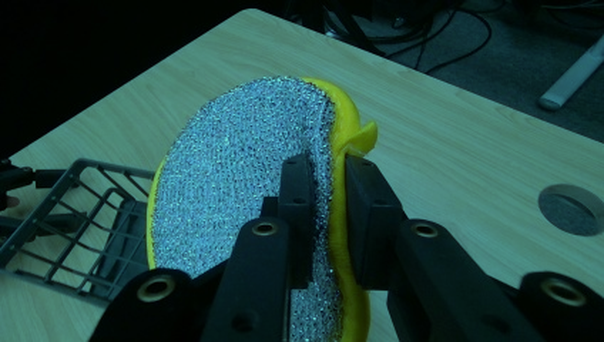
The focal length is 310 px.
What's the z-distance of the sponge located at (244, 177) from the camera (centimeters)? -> 11.1 centimetres.
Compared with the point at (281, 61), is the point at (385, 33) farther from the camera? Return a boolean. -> True
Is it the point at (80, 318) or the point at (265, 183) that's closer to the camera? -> The point at (265, 183).
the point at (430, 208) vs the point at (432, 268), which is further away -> The point at (430, 208).
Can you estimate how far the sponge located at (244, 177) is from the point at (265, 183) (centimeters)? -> 1.0 centimetres.
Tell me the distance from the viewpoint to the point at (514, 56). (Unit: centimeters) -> 130.8 centimetres.
